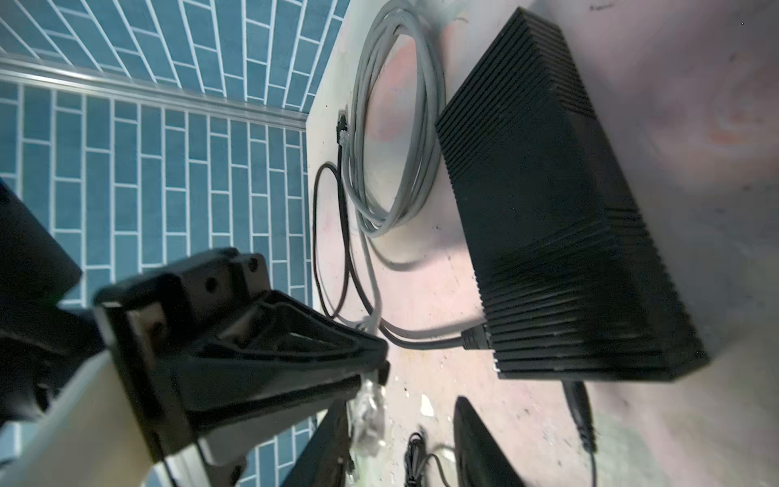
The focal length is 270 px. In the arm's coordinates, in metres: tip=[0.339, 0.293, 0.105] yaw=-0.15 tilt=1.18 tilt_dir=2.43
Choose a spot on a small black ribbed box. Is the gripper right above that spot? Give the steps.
Small black ribbed box: at (585, 313)
Going straight down, the gripper lands at: (515, 380)
Gap right in the image ≈ 0.031 m
Gap up in the image ≈ 0.031 m
Image right, in the arm's axes = (cos(yaw), sin(yaw)) = (cos(-0.15), sin(-0.15)) = (0.989, -0.149)
Image up, in the arm's axes = (-sin(yaw), cos(yaw)) = (0.149, 0.989)
Move = gap right × image right + gap up × image up = 0.031 × (0.989, -0.149) + 0.031 × (0.149, 0.989) = (0.035, 0.026) m
Target = tip + move = (0.339, 0.293) + (0.035, 0.026) = (0.374, 0.319) m
Distance to move = √(0.035² + 0.026²) = 0.044 m
Lined up (within 0.02 m)? 0.044 ≥ 0.02, so no
